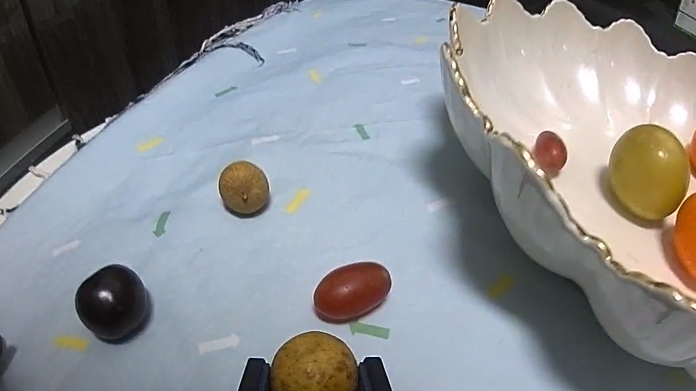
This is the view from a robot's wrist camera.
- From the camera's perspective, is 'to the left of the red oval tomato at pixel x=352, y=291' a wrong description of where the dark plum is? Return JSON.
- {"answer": "no"}
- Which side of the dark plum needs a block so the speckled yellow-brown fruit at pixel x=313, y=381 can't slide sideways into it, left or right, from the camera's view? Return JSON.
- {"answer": "right"}
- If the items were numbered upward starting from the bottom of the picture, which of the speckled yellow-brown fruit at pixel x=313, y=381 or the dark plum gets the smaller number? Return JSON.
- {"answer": "the speckled yellow-brown fruit"}
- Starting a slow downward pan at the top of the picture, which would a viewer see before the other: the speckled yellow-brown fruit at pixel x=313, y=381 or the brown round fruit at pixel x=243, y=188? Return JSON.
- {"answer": "the brown round fruit"}
